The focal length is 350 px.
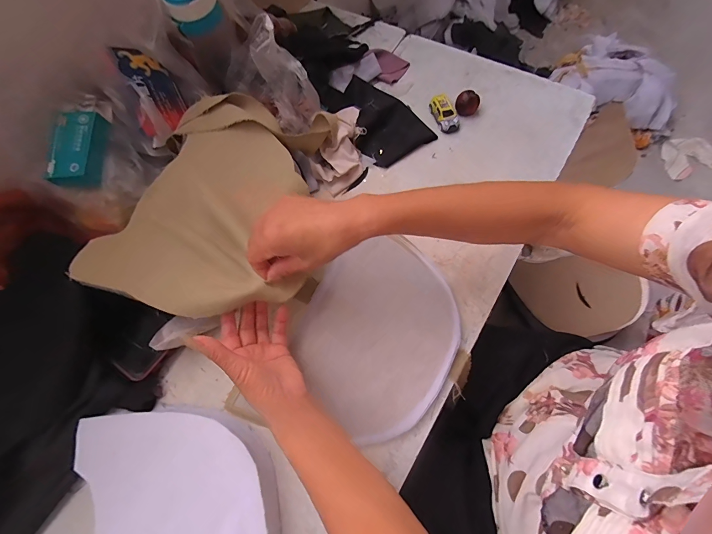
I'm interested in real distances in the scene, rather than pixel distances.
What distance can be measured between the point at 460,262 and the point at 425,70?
1.157 feet

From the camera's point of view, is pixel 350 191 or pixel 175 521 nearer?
pixel 175 521

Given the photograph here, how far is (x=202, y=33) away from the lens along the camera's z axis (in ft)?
1.532

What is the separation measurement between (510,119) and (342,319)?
393 mm

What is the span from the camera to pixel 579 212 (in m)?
0.295

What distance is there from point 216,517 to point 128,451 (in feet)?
0.413

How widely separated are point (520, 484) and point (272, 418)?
0.983 ft

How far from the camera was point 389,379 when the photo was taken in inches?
15.91

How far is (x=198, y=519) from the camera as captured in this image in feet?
1.163

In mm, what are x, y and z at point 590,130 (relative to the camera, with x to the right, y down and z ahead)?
(642, -373, 946)

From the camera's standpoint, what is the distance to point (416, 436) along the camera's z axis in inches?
15.63

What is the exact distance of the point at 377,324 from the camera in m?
0.431

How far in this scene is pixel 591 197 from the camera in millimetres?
299

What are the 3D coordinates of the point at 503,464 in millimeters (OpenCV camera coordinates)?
(187, 250, 439)

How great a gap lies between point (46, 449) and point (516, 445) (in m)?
0.559

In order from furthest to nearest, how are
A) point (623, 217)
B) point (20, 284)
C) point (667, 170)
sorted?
1. point (667, 170)
2. point (20, 284)
3. point (623, 217)

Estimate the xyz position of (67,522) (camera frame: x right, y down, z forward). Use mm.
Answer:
(-329, 291, 394)

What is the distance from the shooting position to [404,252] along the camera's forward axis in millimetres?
459

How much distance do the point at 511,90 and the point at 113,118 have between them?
1.974 ft

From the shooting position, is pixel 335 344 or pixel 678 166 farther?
pixel 678 166

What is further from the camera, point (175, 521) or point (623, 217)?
point (175, 521)

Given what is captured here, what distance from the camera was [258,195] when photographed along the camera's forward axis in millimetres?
413

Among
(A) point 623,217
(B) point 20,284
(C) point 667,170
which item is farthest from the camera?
(C) point 667,170
